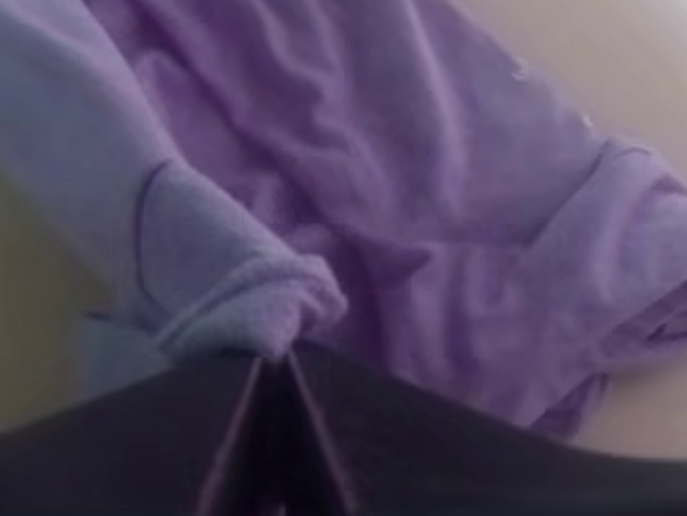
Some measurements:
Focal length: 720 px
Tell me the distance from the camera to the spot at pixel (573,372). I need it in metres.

0.26 meters

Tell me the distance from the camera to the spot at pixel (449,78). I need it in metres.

0.31 meters

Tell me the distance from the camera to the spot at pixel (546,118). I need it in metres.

0.30 meters

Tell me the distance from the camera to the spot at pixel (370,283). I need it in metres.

0.27 meters

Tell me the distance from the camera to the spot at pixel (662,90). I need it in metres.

0.35 meters

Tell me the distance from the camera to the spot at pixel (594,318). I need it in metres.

0.24 meters

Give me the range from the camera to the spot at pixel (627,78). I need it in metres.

0.35 meters

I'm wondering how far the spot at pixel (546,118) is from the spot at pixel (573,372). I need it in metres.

0.11 meters

